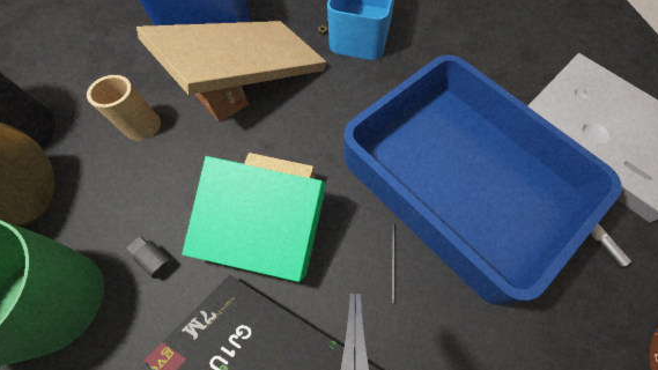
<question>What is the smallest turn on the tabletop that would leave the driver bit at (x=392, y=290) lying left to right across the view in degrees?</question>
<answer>~85°</answer>
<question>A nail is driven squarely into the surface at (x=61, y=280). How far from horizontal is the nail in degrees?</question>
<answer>~2°</answer>
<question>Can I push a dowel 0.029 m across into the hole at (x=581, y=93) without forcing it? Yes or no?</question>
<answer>No</answer>
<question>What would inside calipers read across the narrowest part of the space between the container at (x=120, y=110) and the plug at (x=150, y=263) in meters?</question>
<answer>~0.108 m</answer>
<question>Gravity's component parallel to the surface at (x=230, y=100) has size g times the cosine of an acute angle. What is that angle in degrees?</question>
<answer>~0°</answer>
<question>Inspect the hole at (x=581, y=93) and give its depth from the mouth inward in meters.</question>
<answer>~0.008 m</answer>
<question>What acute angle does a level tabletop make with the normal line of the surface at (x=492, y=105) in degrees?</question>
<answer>~0°</answer>
